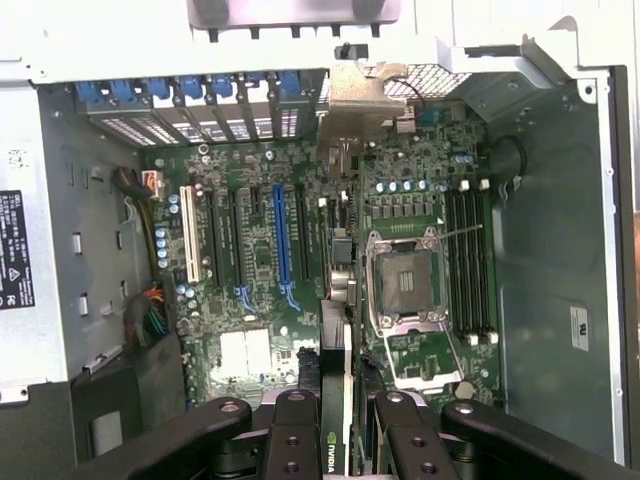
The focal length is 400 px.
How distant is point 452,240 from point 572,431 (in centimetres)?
18.0

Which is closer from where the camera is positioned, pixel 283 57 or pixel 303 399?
pixel 303 399

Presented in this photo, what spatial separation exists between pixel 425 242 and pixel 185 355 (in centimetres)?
25.0

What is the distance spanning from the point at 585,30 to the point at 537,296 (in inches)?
7.78

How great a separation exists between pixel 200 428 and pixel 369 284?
294mm

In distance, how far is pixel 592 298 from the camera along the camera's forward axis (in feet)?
0.857

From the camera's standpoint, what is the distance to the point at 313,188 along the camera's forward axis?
14.54 inches

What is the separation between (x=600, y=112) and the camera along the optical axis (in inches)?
9.31

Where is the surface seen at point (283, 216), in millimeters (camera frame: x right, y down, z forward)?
(-33, -26, 365)

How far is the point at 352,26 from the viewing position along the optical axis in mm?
388

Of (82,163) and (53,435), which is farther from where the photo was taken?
(82,163)

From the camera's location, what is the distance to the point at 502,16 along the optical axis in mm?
400

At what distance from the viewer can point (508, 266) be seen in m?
0.368

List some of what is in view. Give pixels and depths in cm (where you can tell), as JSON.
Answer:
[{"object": "CPU socket", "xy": [405, 281], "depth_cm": 37.8}, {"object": "gpu", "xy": [339, 380]}]

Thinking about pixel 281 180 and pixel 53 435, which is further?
pixel 281 180

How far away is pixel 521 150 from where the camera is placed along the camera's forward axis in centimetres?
32.8

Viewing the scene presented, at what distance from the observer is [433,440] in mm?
87

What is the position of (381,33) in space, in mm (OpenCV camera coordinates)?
(62, -211, 391)
